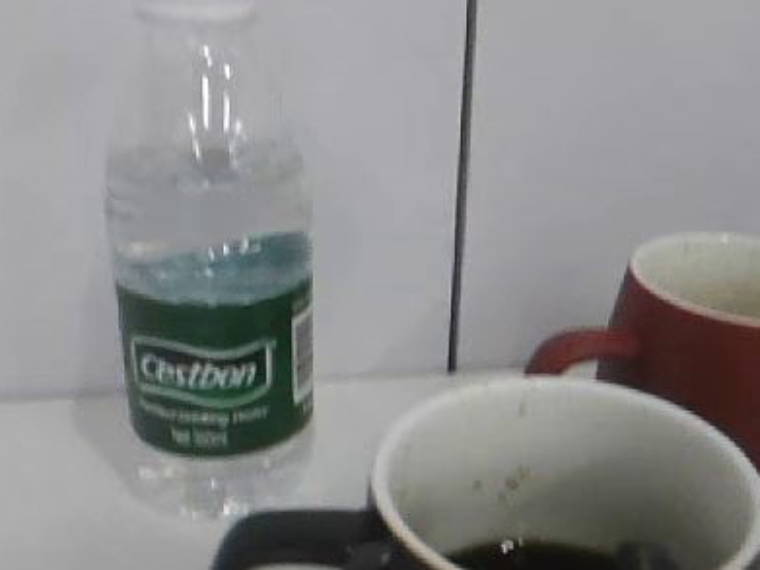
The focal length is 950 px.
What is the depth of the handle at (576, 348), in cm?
29.3
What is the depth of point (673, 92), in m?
0.386
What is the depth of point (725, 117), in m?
0.396
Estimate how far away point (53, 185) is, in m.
0.340
